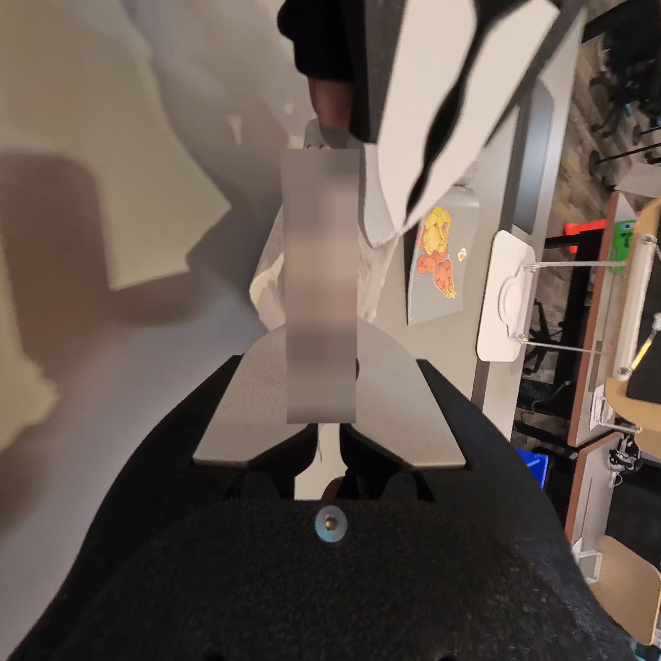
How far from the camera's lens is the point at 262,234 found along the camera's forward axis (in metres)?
0.25

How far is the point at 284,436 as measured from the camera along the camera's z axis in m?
0.07

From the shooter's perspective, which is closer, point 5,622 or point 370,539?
point 370,539

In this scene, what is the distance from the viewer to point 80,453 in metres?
0.20

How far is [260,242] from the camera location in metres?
0.25

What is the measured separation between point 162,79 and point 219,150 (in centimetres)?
5.2

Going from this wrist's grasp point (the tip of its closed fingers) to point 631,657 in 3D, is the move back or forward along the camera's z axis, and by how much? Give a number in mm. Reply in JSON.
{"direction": "back", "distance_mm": 104}

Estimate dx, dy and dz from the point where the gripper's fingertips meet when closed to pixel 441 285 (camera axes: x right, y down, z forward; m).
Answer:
(0.158, -0.056, 0.251)

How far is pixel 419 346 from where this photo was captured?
1.287 feet

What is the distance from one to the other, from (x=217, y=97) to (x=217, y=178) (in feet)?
0.20

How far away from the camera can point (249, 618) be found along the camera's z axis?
0.04 metres

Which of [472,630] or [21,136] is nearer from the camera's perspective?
[472,630]

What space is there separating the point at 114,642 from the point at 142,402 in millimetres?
210

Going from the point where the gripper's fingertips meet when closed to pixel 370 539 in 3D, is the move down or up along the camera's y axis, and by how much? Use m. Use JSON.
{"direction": "down", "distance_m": 0.044}

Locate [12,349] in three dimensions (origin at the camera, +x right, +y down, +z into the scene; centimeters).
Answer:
(-19.6, 1.2, 17.1)

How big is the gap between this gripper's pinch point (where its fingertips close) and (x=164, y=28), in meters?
0.24

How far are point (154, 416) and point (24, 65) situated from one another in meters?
0.23

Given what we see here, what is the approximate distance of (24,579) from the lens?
7.29 inches

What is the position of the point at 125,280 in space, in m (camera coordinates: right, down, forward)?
(-0.146, -0.036, 0.198)

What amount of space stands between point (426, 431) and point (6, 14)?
0.30 metres

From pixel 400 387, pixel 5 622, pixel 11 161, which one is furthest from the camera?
pixel 5 622

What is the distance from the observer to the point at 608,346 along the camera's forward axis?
4.818 ft

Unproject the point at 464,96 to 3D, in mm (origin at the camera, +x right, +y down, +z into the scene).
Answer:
(47, -82, 97)

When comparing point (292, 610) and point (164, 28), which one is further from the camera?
point (164, 28)

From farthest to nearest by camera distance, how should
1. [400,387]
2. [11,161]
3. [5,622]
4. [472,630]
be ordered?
1. [5,622]
2. [11,161]
3. [400,387]
4. [472,630]

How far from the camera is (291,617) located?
0.04 m

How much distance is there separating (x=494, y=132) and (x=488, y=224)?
400 mm
